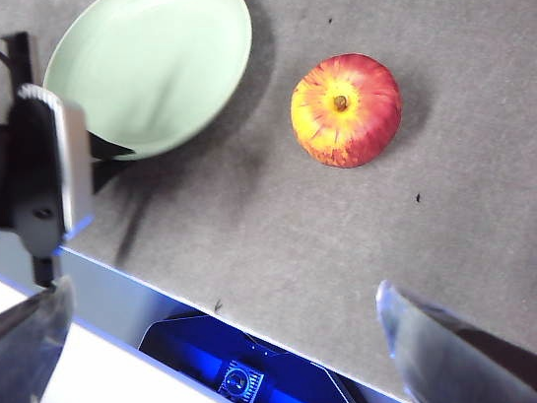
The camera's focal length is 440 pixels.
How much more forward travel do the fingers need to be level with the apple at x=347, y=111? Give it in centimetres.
16.3

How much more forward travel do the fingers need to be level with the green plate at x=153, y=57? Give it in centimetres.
32.8

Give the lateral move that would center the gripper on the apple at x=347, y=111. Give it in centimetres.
7.4 to the right

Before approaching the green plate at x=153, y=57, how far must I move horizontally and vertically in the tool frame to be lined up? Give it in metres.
0.071 to the left; 0.052 up

